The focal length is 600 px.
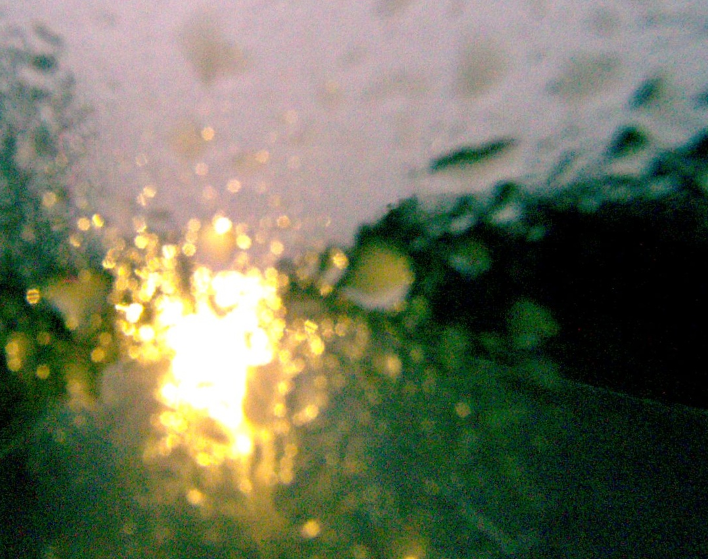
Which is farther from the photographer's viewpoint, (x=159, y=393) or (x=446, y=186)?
(x=446, y=186)

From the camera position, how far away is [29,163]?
2312 centimetres

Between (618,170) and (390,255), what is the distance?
77.8 ft

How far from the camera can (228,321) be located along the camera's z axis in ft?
75.4

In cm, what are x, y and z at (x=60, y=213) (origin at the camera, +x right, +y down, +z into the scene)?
(-1274, -292, 2401)

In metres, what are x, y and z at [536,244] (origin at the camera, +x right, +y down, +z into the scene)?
(6.23, -1.20, 23.90)

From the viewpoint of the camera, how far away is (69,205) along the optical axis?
75.2 ft

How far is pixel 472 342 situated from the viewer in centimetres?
2085

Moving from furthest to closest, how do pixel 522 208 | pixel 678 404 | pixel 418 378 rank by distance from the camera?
pixel 522 208, pixel 418 378, pixel 678 404

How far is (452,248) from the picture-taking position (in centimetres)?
3084

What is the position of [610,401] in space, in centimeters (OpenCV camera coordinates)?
(356, 180, 975)

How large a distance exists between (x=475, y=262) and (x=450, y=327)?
14.8ft

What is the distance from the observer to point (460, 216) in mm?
31149

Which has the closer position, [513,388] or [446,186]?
[513,388]

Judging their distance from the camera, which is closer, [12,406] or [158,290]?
[12,406]

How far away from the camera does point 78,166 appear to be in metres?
29.1

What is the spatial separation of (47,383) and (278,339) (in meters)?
10.8

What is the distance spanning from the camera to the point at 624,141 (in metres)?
18.4

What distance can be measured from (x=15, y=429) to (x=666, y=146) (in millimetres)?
16462

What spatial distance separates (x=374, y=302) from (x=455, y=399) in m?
29.3

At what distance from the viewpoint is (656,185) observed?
17.1 m

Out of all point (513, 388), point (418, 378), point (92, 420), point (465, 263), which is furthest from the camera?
point (465, 263)

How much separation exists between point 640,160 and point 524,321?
18.0ft
